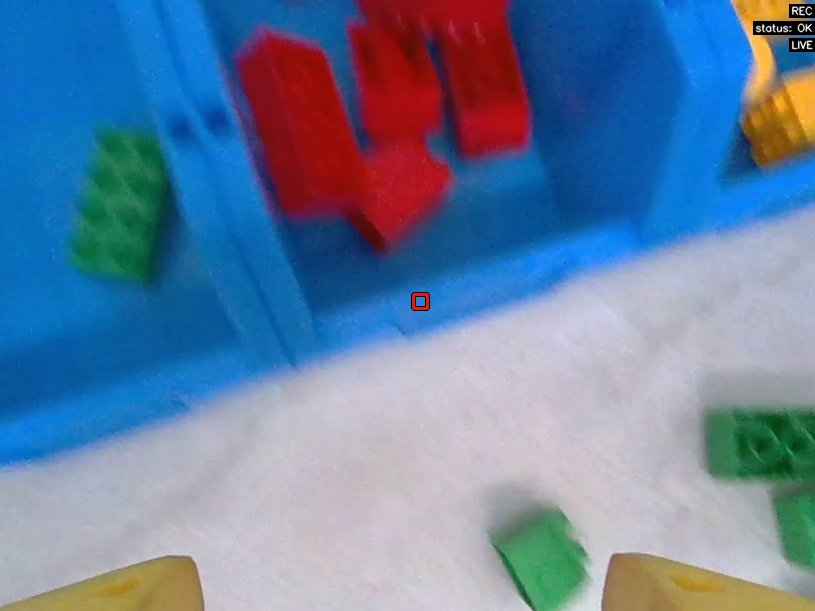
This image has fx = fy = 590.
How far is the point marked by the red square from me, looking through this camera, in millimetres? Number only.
219
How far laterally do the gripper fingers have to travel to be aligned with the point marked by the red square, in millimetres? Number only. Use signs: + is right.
8
